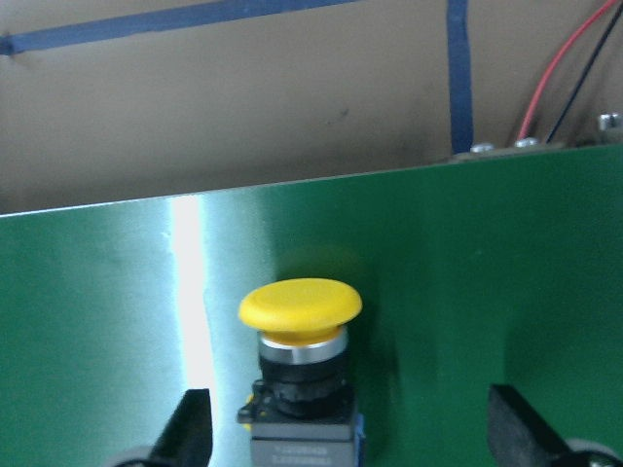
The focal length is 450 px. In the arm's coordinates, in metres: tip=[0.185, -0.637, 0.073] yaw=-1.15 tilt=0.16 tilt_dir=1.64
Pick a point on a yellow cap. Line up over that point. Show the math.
Yellow cap: at (297, 311)
Where the gripper would land: (346, 396)
Gap right in the picture ≈ -0.014 m
Gap up in the picture ≈ 0.034 m
Picture right, in the arm's axes = (cos(yaw), sin(yaw)) = (cos(-1.15), sin(-1.15)) = (0.408, -0.913)
Picture up, in the arm's axes = (-sin(yaw), cos(yaw)) = (0.913, 0.408)
Move = gap right × picture right + gap up × picture up = -0.014 × (0.408, -0.913) + 0.034 × (0.913, 0.408) = (0.025, 0.027) m
Goal = tip + move = (0.185, -0.637) + (0.025, 0.027) = (0.210, -0.610) m
Distance to move = √(0.025² + 0.027²) = 0.037 m
Already lined up (within 0.02 m)? 0.037 ≥ 0.02, so no
